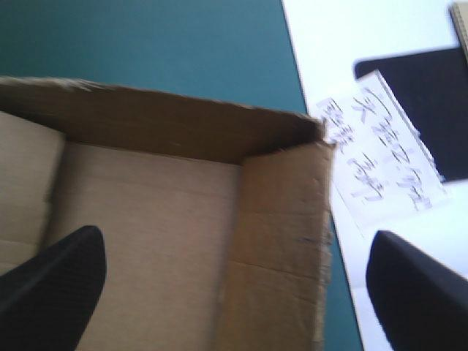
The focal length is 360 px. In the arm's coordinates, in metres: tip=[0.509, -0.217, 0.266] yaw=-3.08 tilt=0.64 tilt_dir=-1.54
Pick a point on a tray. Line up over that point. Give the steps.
Tray: at (168, 198)
Where the gripper would land: (228, 258)
Error right in the picture ~ -0.054 m
Error up in the picture ~ 0.050 m
Picture right, in the arm's axes = (cos(yaw), sin(yaw)) = (cos(-3.08), sin(-3.08)) = (-0.998, -0.062)
Picture up, in the arm's axes = (-sin(yaw), cos(yaw)) = (0.062, -0.998)
Move = error right * picture right + error up * picture up = -0.054 * (-0.998, -0.062) + 0.050 * (0.062, -0.998) = (0.057, -0.047) m
Target = tip + move = (0.509, -0.217) + (0.057, -0.047) = (0.566, -0.264) m
Distance to move = sqrt(0.057**2 + (-0.047)**2) = 0.074 m
Lined up before the move (within 0.02 m)? 0.074 >= 0.02, so no
